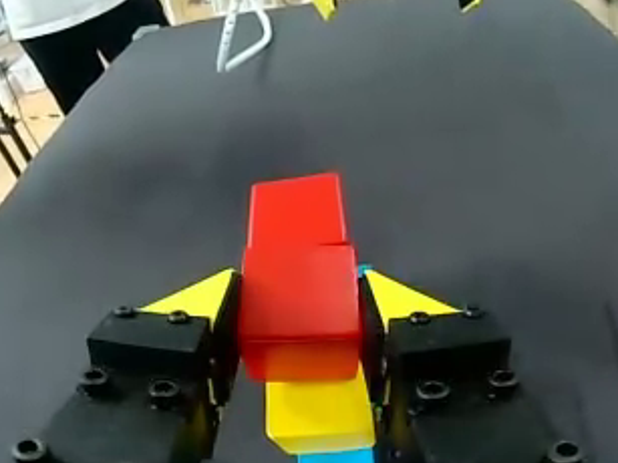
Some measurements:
Q1. Compute the depth of the yellow cube at column 319, row 411 in camera coordinates. Measure in cm. Reply in plain English.
A1. About 11.2 cm from the camera.

Q2. does point column 550, row 248 exceed 30 cm in distance from the camera
Reply YES or NO.
A2. NO

Q3. Measure the straight-line distance from the yellow cube at column 319, row 411 to point column 586, row 13. Measure in cm. Reply in plain English.
A3. My estimate is 57.7 cm.

Q4. Give me the range from the camera to point column 492, row 369. Measure in cm. Reply in plain English.
A4. Maybe 7.6 cm.

Q5. What depth does the camera see point column 393, row 174 at (cm)? Reply in plain English.
A5. About 30.2 cm.

Q6. distance camera point column 401, row 55
Measure in cm. Reply in plain English.
A6. Roughly 41.4 cm.

